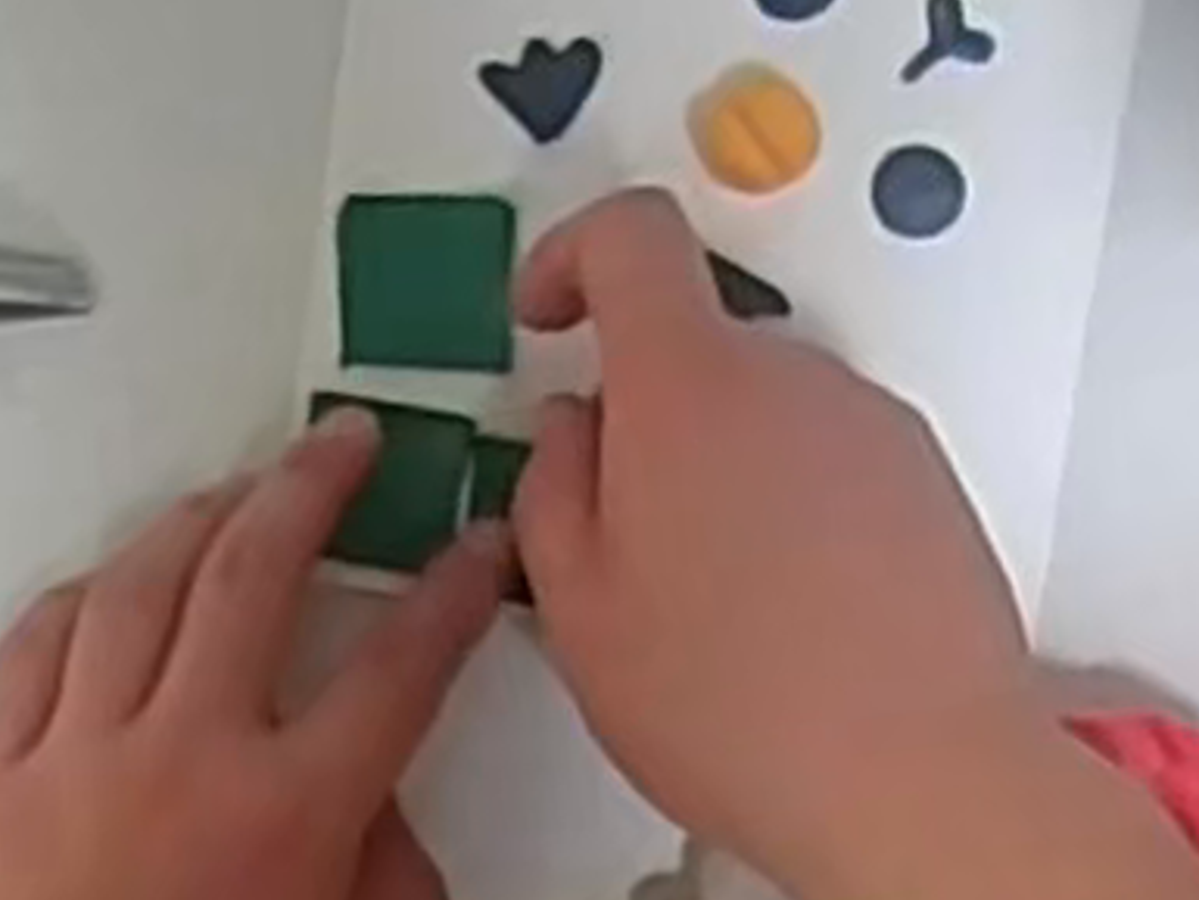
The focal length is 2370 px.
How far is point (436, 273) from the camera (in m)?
0.502
